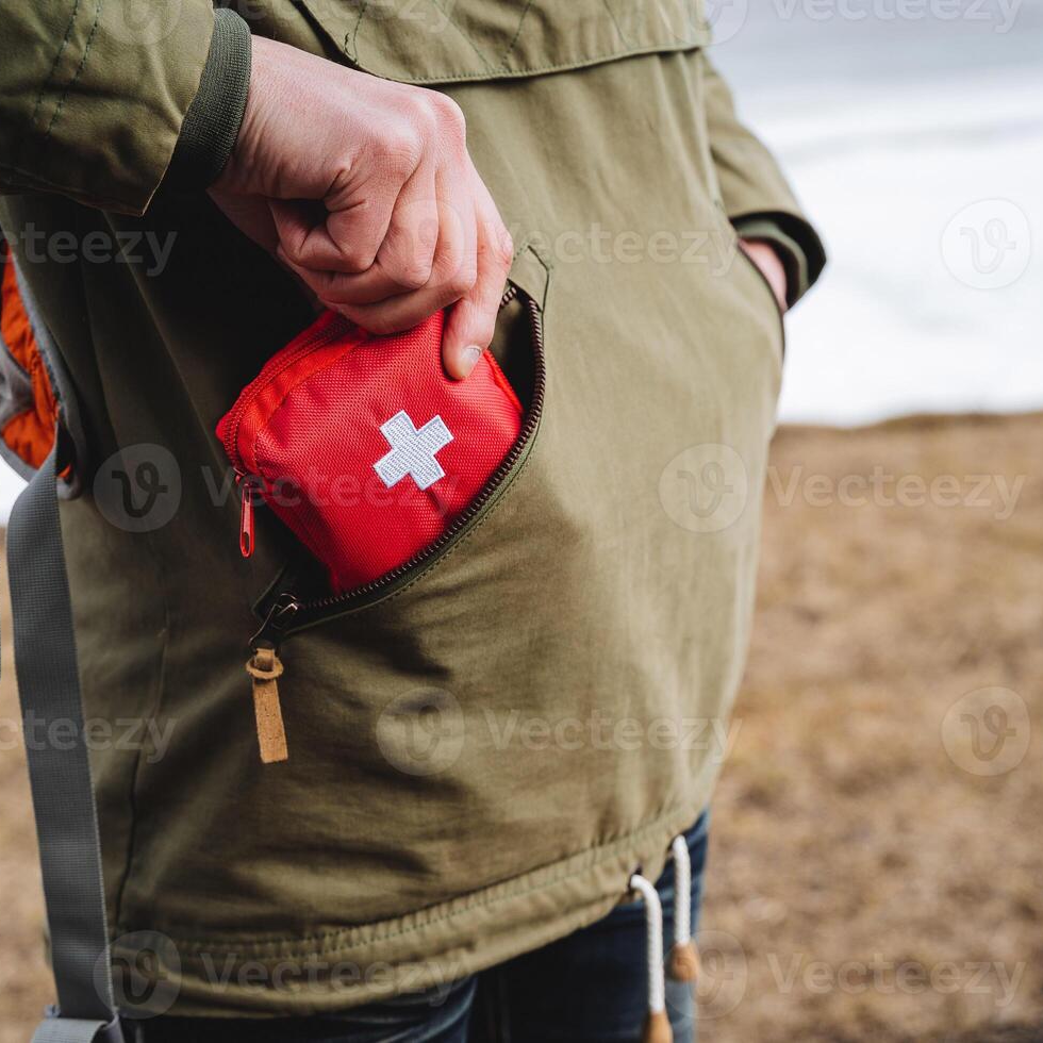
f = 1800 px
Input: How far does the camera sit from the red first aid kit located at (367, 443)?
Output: 752 mm.
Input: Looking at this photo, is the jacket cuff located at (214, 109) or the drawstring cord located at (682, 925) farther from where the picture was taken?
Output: The drawstring cord.
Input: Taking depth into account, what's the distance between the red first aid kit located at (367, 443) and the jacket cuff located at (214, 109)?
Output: 153 mm.
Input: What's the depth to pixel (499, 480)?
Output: 770 mm.
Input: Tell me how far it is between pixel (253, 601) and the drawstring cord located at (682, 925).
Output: 352 mm.
